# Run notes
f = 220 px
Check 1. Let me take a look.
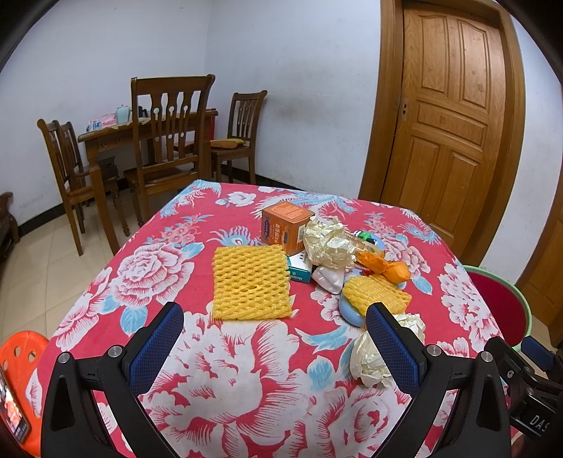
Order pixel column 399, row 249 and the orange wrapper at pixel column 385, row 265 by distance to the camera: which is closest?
The orange wrapper at pixel column 385, row 265

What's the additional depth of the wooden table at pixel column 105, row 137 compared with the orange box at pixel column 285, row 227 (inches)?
Approx. 19 inches

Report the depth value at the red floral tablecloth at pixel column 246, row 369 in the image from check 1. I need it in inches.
Approx. 6 inches

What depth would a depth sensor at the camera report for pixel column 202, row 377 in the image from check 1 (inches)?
Approx. 6 inches

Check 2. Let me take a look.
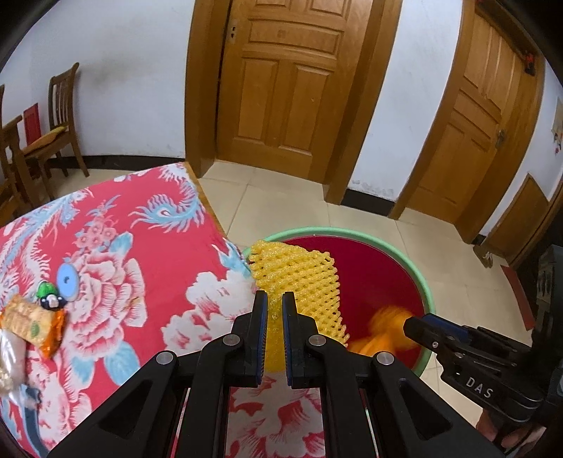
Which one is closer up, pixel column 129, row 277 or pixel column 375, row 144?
Pixel column 129, row 277

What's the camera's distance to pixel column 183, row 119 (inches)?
Approx. 40 inches

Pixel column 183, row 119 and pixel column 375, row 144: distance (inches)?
Approx. 42 inches

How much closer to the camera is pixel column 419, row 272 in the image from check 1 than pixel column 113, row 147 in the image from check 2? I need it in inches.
34 inches

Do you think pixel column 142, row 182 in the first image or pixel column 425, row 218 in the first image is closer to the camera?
Pixel column 142, row 182 in the first image

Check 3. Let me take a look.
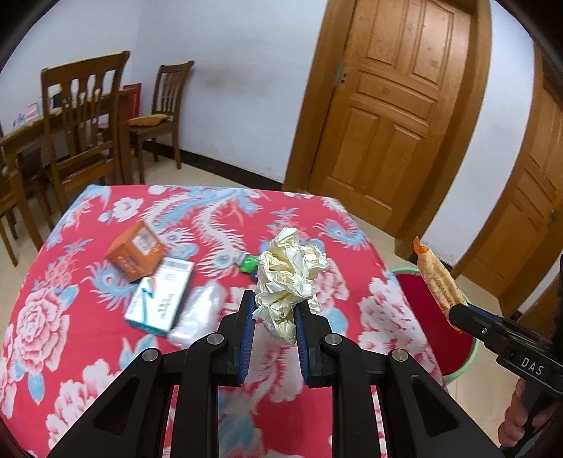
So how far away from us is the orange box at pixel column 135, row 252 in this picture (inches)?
Approx. 7 inches

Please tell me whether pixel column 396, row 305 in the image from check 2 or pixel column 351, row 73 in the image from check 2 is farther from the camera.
Pixel column 351, row 73 in the image from check 2

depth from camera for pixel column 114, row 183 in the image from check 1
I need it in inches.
Approx. 40 inches

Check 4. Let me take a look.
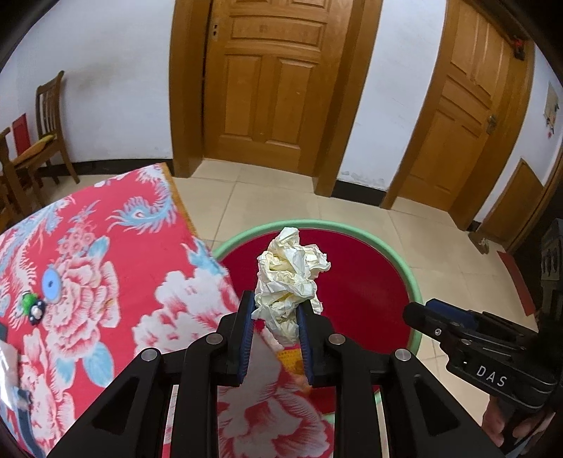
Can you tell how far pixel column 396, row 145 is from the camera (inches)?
Approx. 39 inches

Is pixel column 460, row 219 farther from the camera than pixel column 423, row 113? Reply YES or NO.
YES

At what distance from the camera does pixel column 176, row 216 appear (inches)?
Approx. 9 inches

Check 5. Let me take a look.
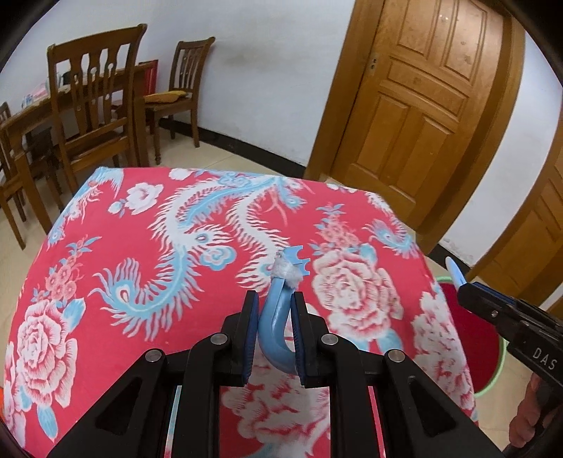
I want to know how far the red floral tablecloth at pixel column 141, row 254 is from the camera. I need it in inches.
Approx. 8 inches

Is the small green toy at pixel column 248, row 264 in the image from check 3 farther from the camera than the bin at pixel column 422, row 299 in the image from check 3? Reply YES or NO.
NO

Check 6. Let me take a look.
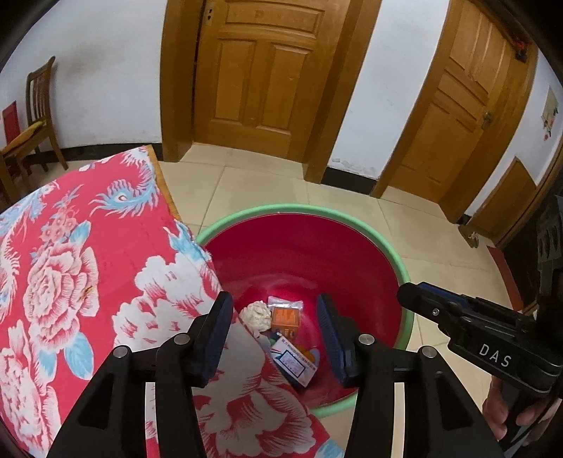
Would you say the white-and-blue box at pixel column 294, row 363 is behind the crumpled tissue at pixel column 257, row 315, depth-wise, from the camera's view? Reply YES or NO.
NO

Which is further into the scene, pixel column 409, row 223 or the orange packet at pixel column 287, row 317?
Pixel column 409, row 223

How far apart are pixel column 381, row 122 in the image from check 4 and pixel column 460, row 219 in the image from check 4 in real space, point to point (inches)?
Approx. 46 inches

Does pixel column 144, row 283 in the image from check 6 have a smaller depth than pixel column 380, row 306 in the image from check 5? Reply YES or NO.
YES

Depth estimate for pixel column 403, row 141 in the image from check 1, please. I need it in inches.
Approx. 49 inches

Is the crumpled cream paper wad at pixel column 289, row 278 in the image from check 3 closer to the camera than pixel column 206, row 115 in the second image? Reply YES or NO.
YES

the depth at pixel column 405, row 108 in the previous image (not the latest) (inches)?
Approx. 39 inches

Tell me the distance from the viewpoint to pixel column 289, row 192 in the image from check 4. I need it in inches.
Approx. 49 inches

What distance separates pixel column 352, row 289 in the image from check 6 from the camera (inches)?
Approx. 12 inches

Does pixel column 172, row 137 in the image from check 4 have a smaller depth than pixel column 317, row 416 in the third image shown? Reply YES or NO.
NO

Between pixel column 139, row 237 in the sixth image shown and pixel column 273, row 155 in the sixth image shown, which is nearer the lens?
Pixel column 139, row 237 in the sixth image shown

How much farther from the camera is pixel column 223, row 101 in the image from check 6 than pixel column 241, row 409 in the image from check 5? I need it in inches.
39 inches

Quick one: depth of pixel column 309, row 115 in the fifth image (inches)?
Approx. 45 inches

